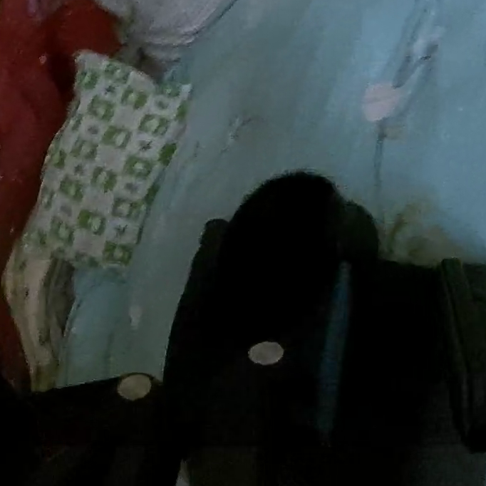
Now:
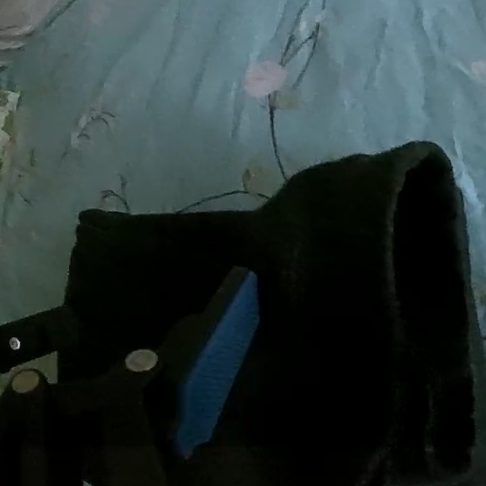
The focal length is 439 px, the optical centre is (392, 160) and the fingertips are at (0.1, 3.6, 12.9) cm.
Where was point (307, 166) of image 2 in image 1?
[400, 207]
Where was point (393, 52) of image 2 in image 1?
out of view
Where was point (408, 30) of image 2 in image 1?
out of view
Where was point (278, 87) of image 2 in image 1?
[388, 113]
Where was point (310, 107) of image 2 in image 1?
[412, 140]
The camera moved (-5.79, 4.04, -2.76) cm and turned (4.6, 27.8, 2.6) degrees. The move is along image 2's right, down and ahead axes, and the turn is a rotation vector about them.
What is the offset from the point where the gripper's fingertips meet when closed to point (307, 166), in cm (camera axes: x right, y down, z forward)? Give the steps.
In image 1: (400, 207)
Lens distortion: small
Without the rotation = (400, 207) rotated by (-4.6, -27.8, -2.6) degrees = (173, 256)
Shift in x = 173 − 307 = -134 px
Pixels from centre = 173 − 392 = -219 px
Depth = (focal length × move right − pixels from centre × move ahead) ÷ shift = (439 × (-5.79) − (-219) × (-2.76)) ÷ (-134) = (-2541.81 − 604.44) ÷ (-134) = -3146.25 ÷ (-134) = 23.5 cm
Right of the camera = (x − centre x) × depth ÷ focal length = (307 − 392) × 23.5 ÷ 439 = -4.6 cm
Down from the camera = (y − centre y) × depth ÷ focal length = (166 − 160) × 23.5 ÷ 439 = 0.3 cm
Offset = (right, down, depth) − fingertips = (-4.6, 0.3, 23.5) − (0.1, 3.6, 12.9) = (-4.7, -3.3, 10.6) cm
Between the fingers? no
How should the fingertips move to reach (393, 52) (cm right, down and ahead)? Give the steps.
In image 1: out of view, so can't triangulate
Estimated depth ≈ 24.9 cm
Right of the camera ≈ 0.0 cm
Down from the camera ≈ -6.3 cm
Offset = (right, down, depth) − fingertips = (0.0, -6.3, 24.9) − (0.1, 3.6, 12.9) = (-0.1, -9.9, 12.0) cm
Between the fingers? no
